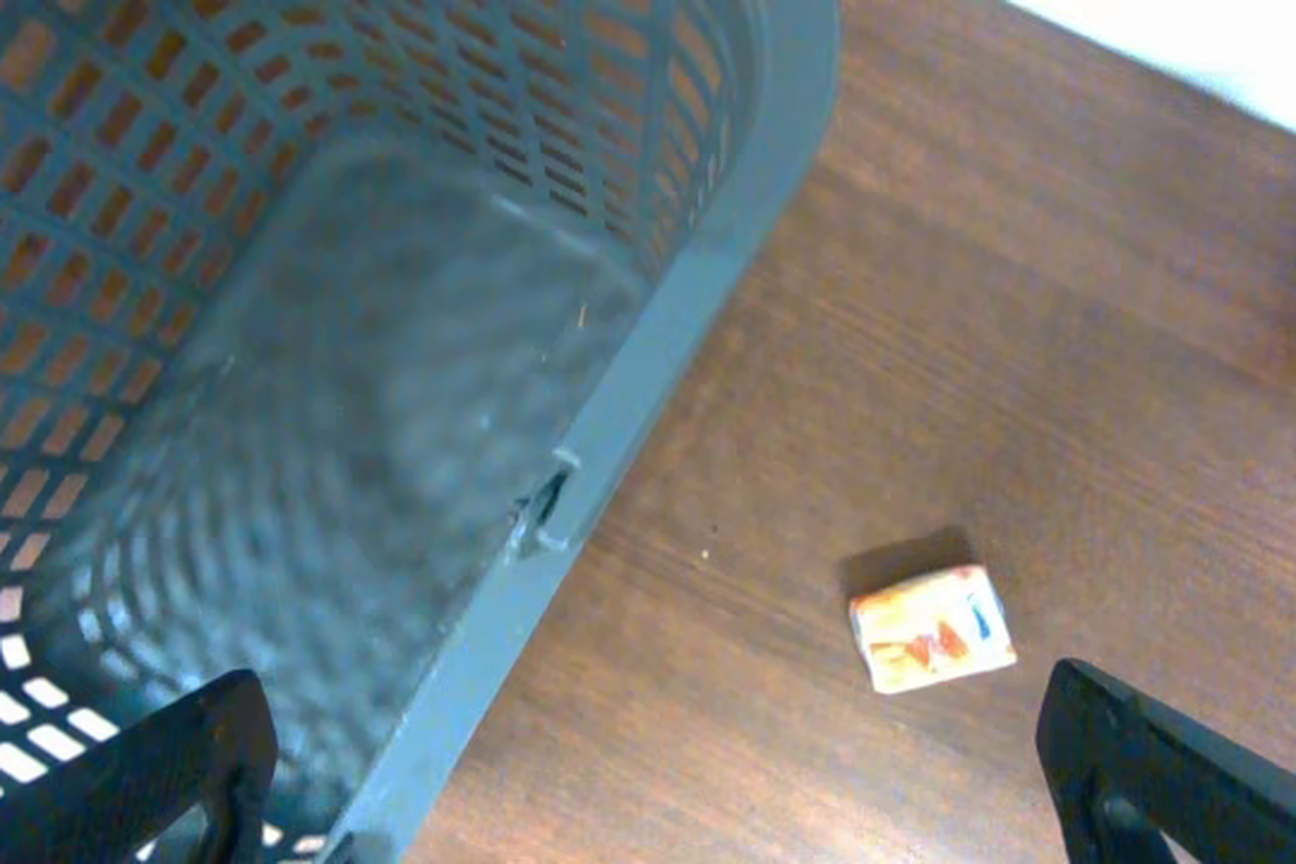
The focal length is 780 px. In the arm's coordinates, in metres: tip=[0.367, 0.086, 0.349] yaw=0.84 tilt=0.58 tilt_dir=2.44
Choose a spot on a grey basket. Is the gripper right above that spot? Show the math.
Grey basket: at (327, 243)
Going straight down, the gripper lands at: (670, 572)
Offset right in the picture ≈ -0.202 m
Offset up in the picture ≈ 0.186 m
Picture right, in the arm's axes = (cos(yaw), sin(yaw)) = (cos(0.84), sin(0.84)) = (0.667, 0.745)
Picture up, in the arm's axes = (-sin(yaw), cos(yaw)) = (-0.745, 0.667)
Move = offset right · picture right + offset up · picture up = -0.202 · (0.667, 0.745) + 0.186 · (-0.745, 0.667) = (-0.273, -0.026) m
New position = tip + move = (0.367, 0.086) + (-0.273, -0.026) = (0.094, 0.060) m
Distance to move = √((-0.273)² + (-0.026)²) = 0.274 m
Lined up (within 0.02 m)? 0.274 ≥ 0.02, so no
